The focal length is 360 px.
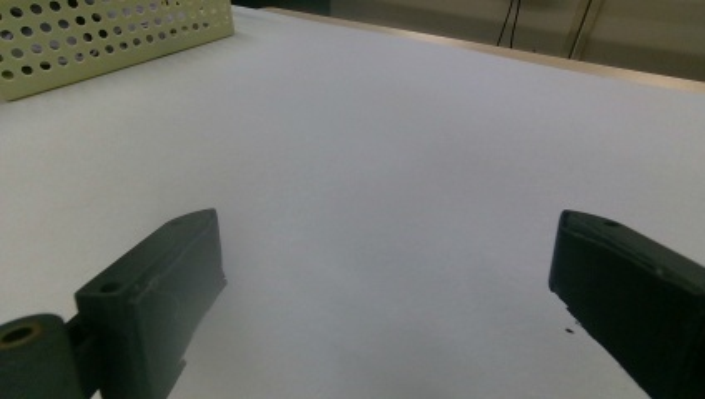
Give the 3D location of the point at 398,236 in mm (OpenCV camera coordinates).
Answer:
(25, 20, 195)

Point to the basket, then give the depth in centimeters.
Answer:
(107, 34), 36.7 centimeters

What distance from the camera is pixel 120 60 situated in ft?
1.263

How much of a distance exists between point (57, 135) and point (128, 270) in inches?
12.05

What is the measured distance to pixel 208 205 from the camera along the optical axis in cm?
21.9

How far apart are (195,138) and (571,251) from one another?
26.7 cm

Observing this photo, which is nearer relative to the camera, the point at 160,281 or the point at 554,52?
the point at 160,281

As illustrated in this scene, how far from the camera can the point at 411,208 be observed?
8.34 inches

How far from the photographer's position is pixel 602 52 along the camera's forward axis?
4.113 feet

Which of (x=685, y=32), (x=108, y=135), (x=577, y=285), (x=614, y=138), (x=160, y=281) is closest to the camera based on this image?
(x=160, y=281)

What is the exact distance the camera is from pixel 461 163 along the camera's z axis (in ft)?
0.801

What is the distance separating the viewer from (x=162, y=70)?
15.47 inches

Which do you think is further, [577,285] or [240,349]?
[240,349]

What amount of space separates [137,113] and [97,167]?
0.080 meters

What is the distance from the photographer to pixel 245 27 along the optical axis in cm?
51.5

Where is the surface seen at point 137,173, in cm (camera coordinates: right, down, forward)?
(-14.7, -1.7, 24.6)

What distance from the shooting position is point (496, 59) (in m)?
0.393

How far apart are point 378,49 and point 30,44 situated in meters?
0.337
